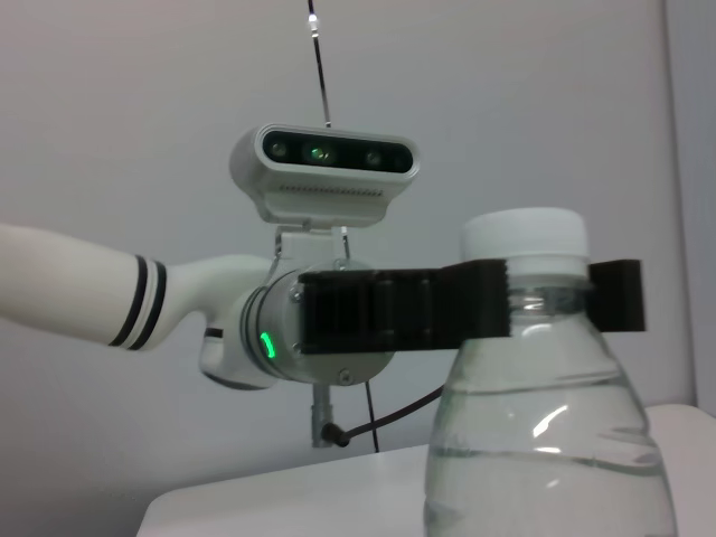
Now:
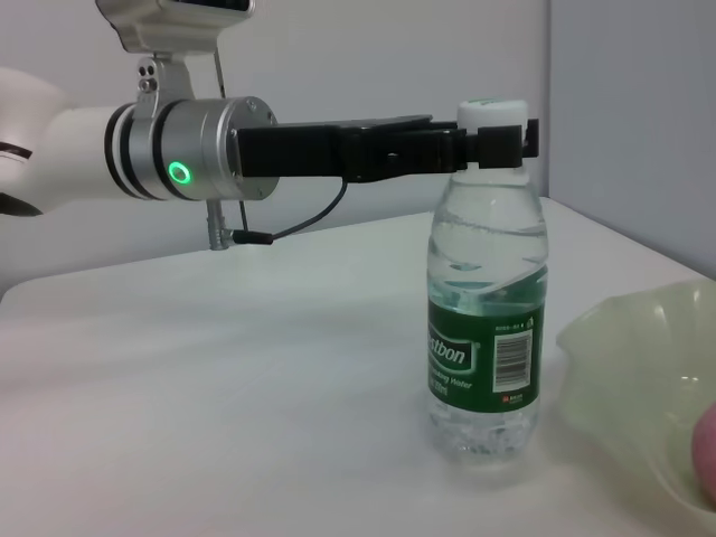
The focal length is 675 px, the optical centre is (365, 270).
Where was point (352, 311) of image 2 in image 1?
out of view
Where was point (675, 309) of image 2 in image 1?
out of view
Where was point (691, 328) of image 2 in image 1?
out of view
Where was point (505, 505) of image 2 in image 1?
out of view
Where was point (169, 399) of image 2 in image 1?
out of view
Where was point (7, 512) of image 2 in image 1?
out of view
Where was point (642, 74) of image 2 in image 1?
out of view
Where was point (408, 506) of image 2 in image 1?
out of view
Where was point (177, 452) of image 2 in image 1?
out of view
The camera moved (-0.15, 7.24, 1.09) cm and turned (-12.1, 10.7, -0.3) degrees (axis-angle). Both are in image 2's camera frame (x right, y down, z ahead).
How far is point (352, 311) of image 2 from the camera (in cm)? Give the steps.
Same point in image 1: out of view, so can't triangulate
Depth by eye ≈ 56.6 cm
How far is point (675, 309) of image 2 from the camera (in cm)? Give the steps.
Same point in image 1: out of view, so can't triangulate
Depth by eye ≈ 42.7 cm
